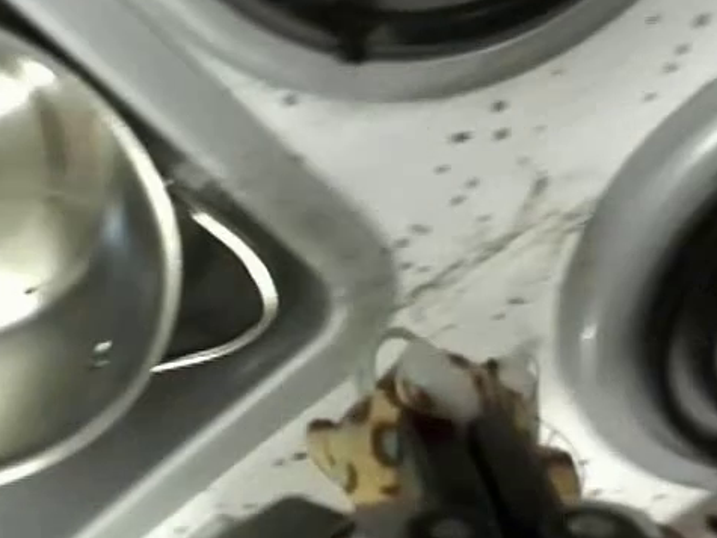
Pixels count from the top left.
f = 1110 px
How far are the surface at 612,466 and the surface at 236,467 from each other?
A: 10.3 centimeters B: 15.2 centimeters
A
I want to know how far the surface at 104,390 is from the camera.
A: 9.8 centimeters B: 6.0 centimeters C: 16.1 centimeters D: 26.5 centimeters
D
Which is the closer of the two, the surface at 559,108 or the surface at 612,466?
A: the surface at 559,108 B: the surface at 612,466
A
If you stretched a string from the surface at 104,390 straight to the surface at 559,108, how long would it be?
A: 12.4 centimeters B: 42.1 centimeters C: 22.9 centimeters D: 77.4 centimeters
A
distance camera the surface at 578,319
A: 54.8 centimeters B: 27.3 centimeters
B
